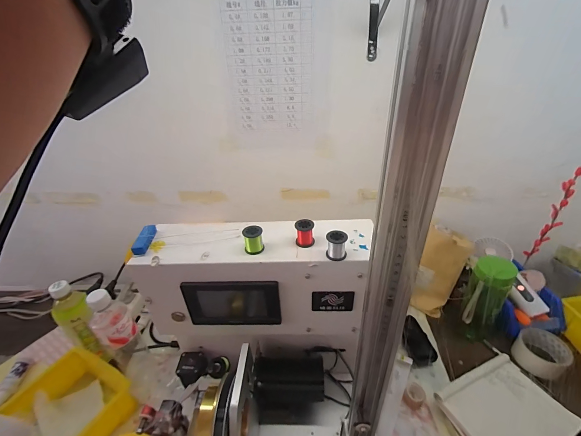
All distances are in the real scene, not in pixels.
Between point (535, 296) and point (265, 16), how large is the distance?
0.780 m

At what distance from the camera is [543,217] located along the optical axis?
2.143ft

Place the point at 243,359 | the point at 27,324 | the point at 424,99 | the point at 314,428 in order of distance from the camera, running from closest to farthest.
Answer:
the point at 424,99
the point at 243,359
the point at 314,428
the point at 27,324

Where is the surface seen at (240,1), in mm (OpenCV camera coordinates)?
(-84, -366, 477)

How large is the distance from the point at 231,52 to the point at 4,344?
0.947 m

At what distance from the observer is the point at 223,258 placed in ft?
1.276

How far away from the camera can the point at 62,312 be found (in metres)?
0.555

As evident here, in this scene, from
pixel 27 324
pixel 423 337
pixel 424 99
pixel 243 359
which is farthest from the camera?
pixel 27 324

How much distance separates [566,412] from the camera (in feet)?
1.617

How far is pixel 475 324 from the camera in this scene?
0.642 m

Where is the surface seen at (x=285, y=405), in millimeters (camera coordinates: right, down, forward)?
(-10, 342, 514)

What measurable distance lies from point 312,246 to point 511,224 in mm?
594

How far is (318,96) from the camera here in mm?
555

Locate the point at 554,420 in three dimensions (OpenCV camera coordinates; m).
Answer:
(0.463, 0.354, 0.495)

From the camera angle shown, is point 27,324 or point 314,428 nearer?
point 314,428

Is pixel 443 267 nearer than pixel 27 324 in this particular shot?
Yes

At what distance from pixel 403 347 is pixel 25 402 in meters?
0.737

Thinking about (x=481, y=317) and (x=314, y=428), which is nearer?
(x=314, y=428)

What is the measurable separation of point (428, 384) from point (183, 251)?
21.24 inches

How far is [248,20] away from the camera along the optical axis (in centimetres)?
49.0

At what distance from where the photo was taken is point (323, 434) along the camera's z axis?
1.582 ft

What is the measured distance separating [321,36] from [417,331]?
2.084 ft

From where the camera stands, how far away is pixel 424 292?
0.679m
